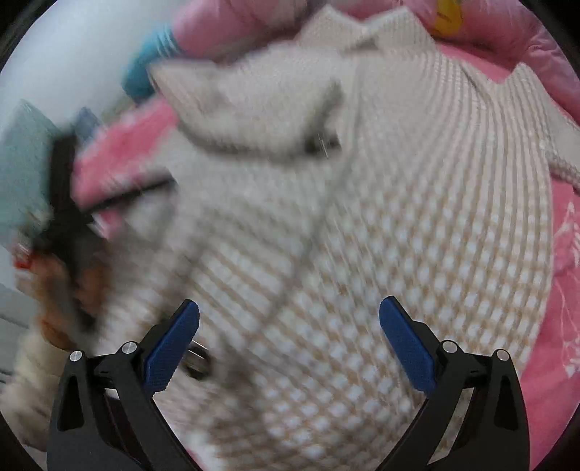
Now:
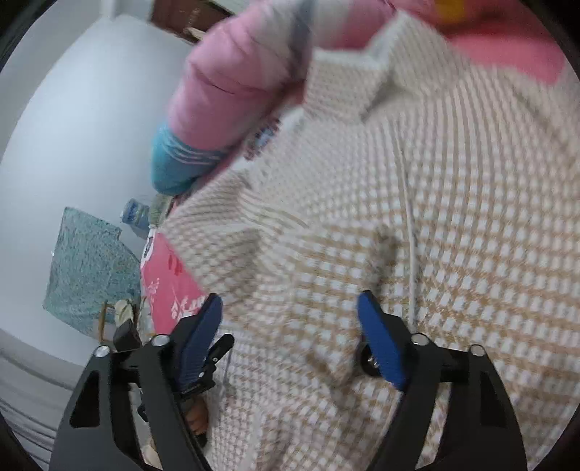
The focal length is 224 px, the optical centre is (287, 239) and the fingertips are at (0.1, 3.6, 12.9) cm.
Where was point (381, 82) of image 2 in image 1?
[365, 39]
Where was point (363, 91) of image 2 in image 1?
[348, 41]
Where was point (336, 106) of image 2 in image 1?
[323, 44]
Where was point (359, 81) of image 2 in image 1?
[349, 35]
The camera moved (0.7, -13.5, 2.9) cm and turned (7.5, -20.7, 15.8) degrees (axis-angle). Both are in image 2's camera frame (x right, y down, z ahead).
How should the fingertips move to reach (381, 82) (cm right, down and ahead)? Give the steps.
In image 1: (365, 39)
Lens distortion: too large to triangulate
Estimated depth ≈ 19.3 cm
Right of the camera ≈ 10.8 cm
Down from the camera ≈ -18.1 cm
From the fingertips = (right, down, depth) − fingertips = (10.8, -18.1, 19.3) − (0.1, 3.6, 12.9) = (10.7, -21.7, 6.4) cm
Would closing now pinch that exact spot? no
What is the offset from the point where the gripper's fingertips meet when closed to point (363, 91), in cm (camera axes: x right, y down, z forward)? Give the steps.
In image 1: (348, 41)
Lens distortion: too large to triangulate
Estimated depth ≈ 21.4 cm
Right of the camera ≈ 9.1 cm
Down from the camera ≈ -17.8 cm
From the fingertips = (right, down, depth) − fingertips = (9.1, -17.8, 21.4) − (0.1, 3.6, 12.9) = (9.0, -21.4, 8.5) cm
Would closing now pinch that exact spot? no
